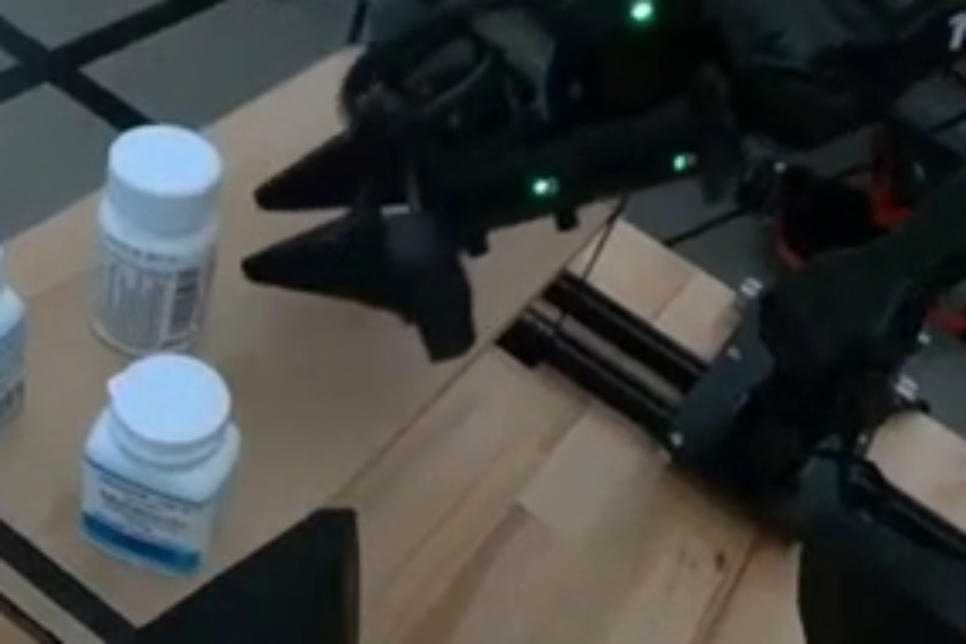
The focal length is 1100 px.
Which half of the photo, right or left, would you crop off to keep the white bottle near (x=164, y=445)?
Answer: Right
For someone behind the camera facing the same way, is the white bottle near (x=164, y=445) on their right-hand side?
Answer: No
